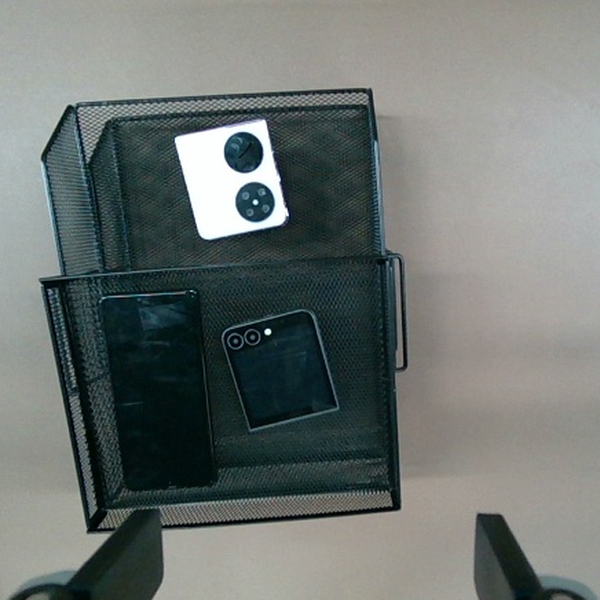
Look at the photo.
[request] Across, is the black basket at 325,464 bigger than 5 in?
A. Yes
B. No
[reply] A
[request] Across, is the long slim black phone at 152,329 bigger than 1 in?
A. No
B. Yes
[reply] B
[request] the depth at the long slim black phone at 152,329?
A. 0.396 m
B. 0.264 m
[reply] A
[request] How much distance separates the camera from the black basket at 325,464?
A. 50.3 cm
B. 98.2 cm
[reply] A
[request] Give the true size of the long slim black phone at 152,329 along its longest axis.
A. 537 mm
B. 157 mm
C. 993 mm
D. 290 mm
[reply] B
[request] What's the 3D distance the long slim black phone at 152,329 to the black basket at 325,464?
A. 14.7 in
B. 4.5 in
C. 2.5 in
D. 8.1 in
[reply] D
